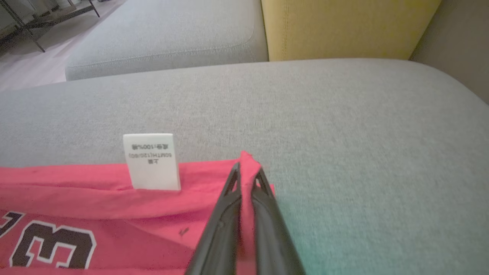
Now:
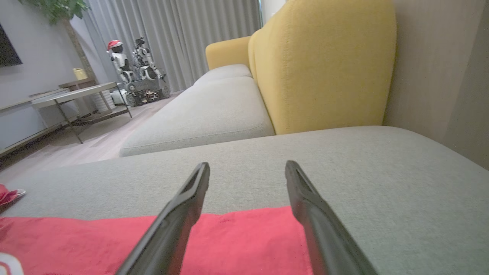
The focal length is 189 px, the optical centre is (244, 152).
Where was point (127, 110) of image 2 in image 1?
[92, 6]
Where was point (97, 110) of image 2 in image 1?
[58, 6]
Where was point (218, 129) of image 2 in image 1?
[188, 44]
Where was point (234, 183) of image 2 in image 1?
[181, 150]
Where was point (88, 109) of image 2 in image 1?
[45, 5]
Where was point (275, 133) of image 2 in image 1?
[267, 54]
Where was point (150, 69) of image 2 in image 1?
out of view
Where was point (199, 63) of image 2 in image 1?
out of view
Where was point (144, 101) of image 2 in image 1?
out of view
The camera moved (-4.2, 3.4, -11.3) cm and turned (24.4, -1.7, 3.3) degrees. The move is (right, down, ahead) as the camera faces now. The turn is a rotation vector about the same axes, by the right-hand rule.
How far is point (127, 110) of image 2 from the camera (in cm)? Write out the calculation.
Match in image 1: (92, 6)
Lens distortion: too large to triangulate
Depth ≈ 235.6 cm
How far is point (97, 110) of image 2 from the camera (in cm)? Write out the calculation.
Match in image 1: (58, 6)
Lens distortion: too large to triangulate
Depth ≈ 289.9 cm
